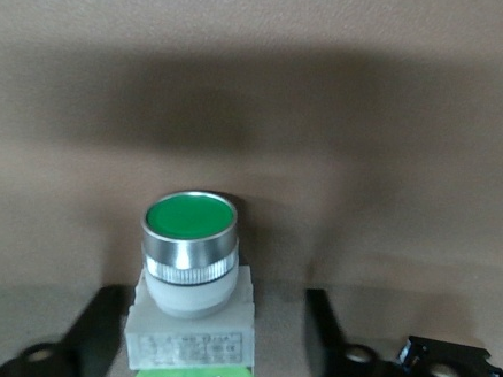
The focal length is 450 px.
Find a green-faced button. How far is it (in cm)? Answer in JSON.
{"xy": [184, 215], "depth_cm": 13.1}
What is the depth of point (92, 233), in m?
0.15
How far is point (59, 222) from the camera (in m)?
0.15
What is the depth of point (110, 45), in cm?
12.7
